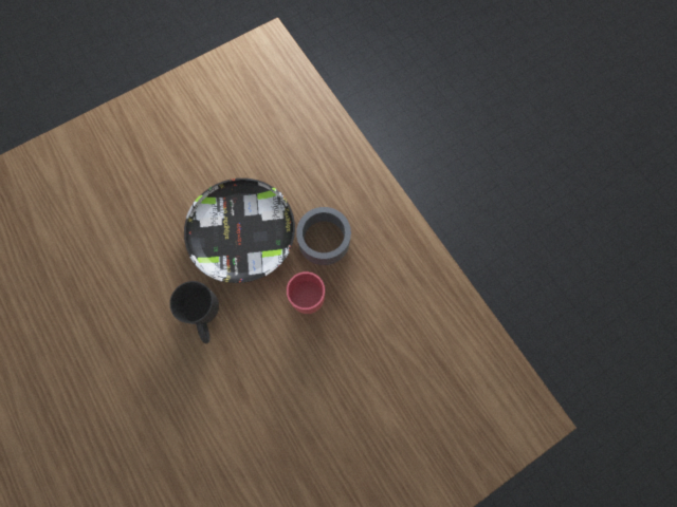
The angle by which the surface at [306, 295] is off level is 0 degrees.
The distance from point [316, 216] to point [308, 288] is 13.4 cm.
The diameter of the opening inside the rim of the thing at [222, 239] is 19.5 cm.
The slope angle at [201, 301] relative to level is 0 degrees.
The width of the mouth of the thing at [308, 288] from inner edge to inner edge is 5.9 cm.
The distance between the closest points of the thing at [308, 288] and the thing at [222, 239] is 4.1 cm.
